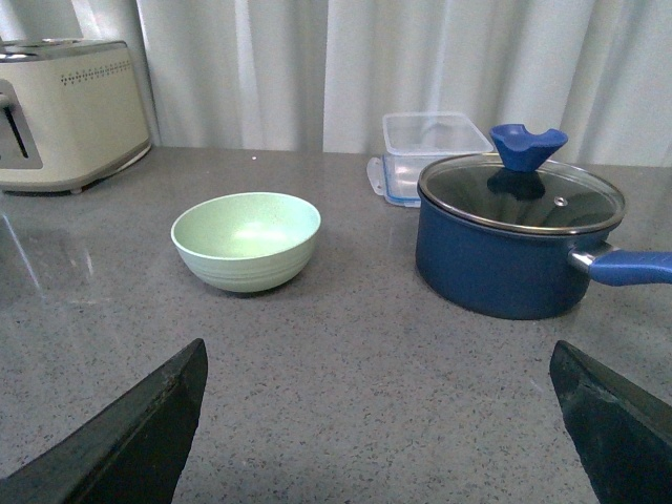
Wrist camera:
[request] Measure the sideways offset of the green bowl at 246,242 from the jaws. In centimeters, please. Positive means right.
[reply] -10.1
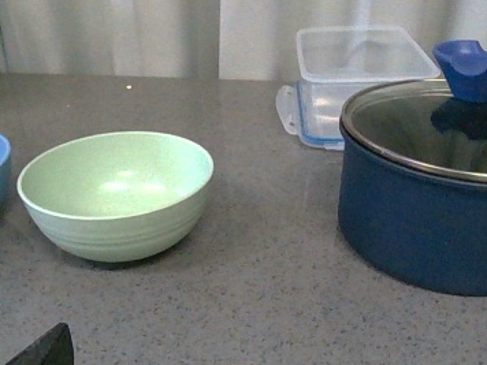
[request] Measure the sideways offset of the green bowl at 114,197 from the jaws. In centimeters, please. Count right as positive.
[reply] -10.8
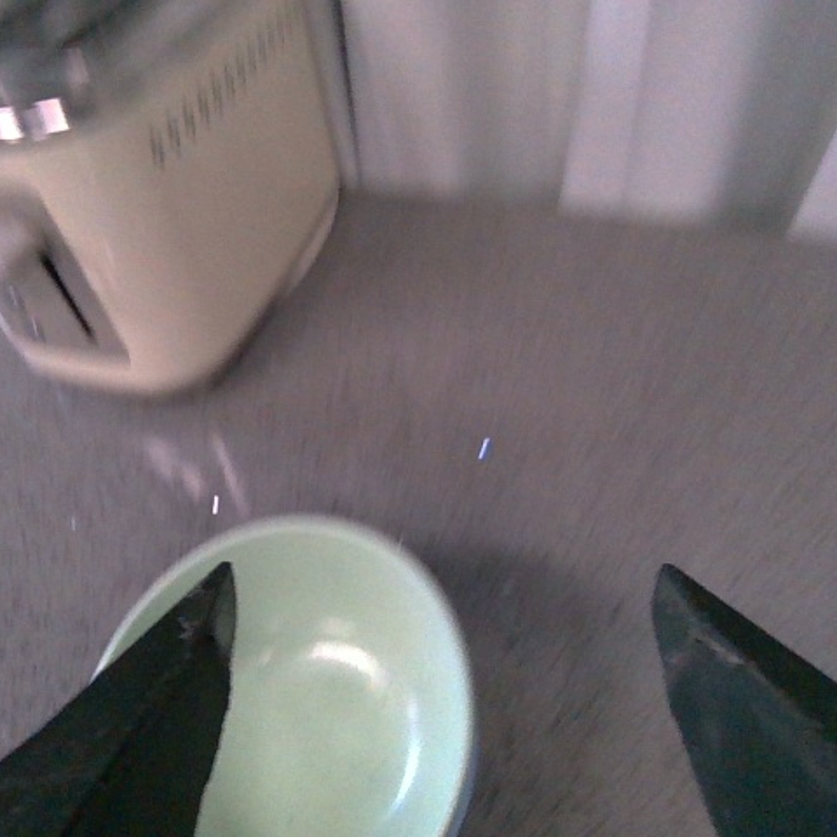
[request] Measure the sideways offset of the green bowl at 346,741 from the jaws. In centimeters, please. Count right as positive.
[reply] -2.0
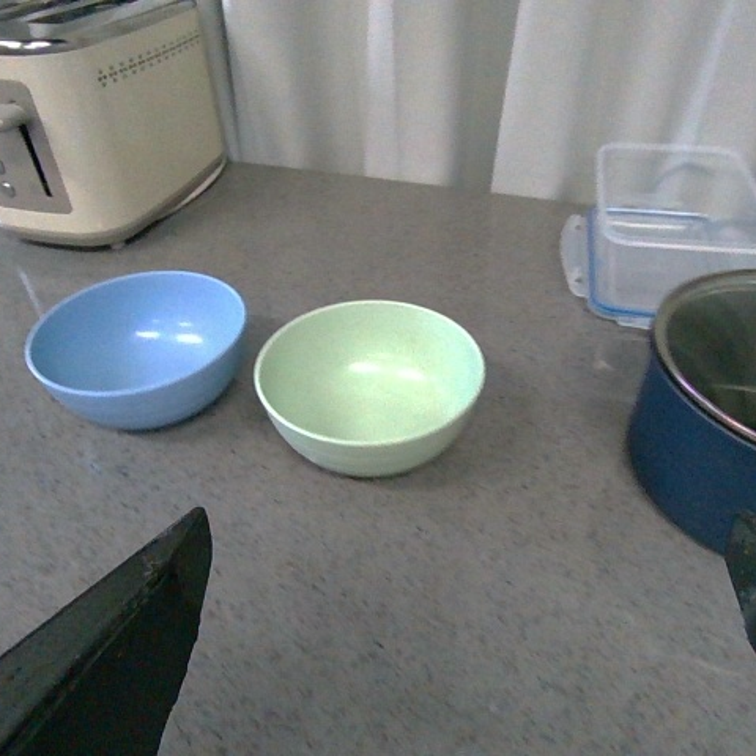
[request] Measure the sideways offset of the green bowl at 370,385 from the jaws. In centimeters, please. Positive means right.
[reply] -3.2
